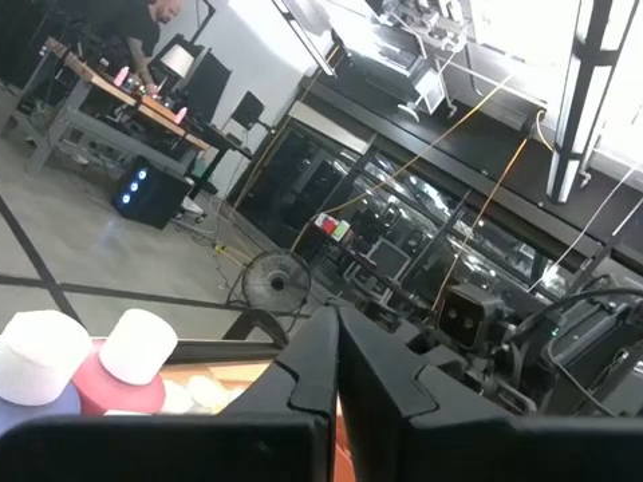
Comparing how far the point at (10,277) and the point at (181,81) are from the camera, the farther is the point at (181,81).
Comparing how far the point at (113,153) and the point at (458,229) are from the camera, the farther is the point at (458,229).
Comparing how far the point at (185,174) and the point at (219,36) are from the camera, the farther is the point at (219,36).
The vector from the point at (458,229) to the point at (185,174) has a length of 8.5ft.
